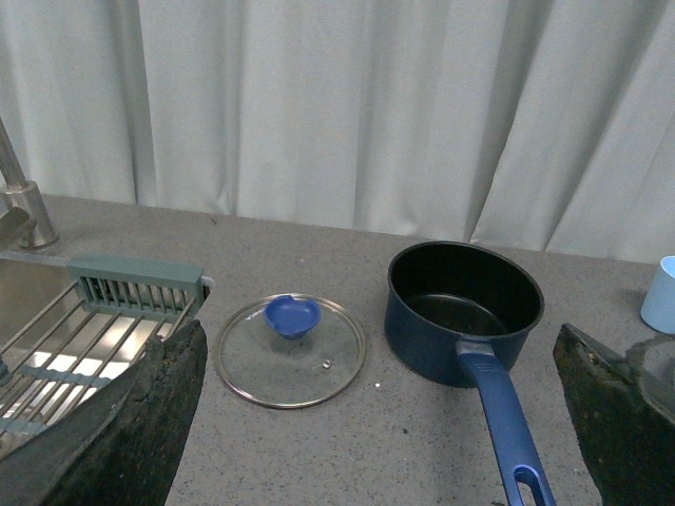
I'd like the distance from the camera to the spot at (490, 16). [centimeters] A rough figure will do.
51 centimeters.
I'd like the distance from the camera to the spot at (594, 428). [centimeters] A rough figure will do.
8 centimeters.
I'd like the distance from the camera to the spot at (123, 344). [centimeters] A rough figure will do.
55 centimeters.
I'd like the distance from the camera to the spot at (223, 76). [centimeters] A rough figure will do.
62 centimeters.
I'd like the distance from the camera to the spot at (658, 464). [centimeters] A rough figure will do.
7 centimeters.
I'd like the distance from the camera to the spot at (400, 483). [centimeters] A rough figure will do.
36 centimeters.
